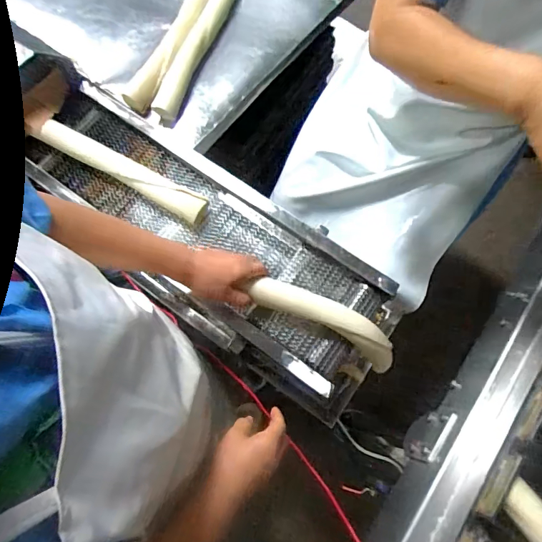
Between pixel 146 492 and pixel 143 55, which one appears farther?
pixel 143 55

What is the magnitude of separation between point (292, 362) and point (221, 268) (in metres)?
0.186

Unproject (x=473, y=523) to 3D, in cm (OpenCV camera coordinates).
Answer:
(25.6, 31.9, 51.9)

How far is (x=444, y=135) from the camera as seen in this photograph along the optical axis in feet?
2.581

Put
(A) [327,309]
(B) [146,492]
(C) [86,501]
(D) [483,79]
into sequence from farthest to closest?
1. (A) [327,309]
2. (D) [483,79]
3. (B) [146,492]
4. (C) [86,501]

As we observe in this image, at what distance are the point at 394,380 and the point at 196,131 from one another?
1.029 metres

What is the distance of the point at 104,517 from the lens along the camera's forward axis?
0.833ft

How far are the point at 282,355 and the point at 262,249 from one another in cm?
19.1

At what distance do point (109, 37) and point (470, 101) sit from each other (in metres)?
0.743

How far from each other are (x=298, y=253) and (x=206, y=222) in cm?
17.2

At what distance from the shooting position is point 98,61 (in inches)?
34.11

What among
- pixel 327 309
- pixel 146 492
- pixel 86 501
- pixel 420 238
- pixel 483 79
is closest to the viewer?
pixel 86 501

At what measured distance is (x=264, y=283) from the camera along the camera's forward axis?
64.3 centimetres

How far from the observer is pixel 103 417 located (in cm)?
27.7

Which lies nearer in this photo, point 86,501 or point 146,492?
point 86,501

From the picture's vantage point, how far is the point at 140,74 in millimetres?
832

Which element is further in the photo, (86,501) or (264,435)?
(264,435)

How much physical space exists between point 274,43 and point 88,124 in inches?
16.63

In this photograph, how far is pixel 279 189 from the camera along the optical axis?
0.883 meters

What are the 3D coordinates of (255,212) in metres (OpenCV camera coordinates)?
(-0.027, -0.104, 0.734)

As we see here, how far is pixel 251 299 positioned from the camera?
63.7cm

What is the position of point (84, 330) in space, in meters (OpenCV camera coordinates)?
(-0.125, 0.040, 0.277)

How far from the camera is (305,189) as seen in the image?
87.8cm
